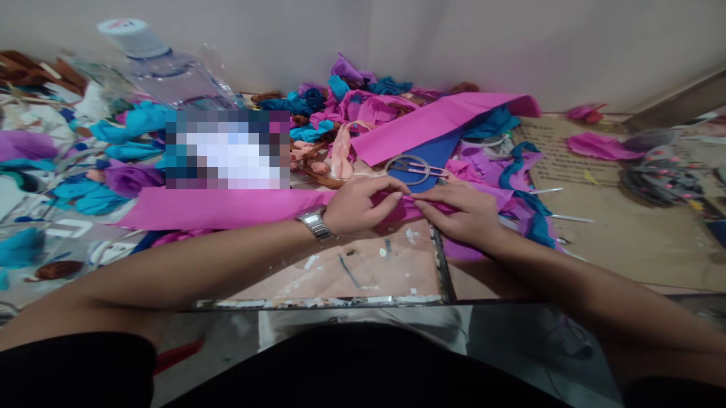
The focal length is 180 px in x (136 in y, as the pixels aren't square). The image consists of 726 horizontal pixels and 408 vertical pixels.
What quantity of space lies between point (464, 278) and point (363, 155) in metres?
0.324

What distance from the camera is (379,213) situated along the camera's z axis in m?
0.233

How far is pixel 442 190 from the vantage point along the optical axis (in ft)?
0.778

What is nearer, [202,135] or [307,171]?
[202,135]

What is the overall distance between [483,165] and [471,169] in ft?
0.113

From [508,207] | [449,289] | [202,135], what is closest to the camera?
[202,135]

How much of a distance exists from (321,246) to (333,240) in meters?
0.022

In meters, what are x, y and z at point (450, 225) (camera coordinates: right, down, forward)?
(0.113, 0.035, 0.238)

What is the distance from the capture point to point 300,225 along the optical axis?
232mm

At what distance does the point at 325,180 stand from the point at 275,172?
3.24 inches

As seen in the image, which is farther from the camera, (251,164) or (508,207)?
(508,207)

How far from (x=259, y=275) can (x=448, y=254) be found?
289mm

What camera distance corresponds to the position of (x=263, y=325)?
41.6cm

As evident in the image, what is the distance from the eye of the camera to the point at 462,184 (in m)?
0.280

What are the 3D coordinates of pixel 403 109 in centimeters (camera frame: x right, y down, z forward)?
(7.5, -25.7, 36.1)

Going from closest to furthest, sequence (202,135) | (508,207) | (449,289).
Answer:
(202,135) < (449,289) < (508,207)

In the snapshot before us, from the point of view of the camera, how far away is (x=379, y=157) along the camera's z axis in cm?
34.4

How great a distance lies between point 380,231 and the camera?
0.301 meters

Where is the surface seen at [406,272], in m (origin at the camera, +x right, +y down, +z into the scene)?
(0.061, 0.136, 0.271)

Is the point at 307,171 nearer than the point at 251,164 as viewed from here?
No

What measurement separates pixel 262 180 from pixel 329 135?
0.650 feet

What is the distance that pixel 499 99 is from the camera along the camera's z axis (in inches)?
13.74

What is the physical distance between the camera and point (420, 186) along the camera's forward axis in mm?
337
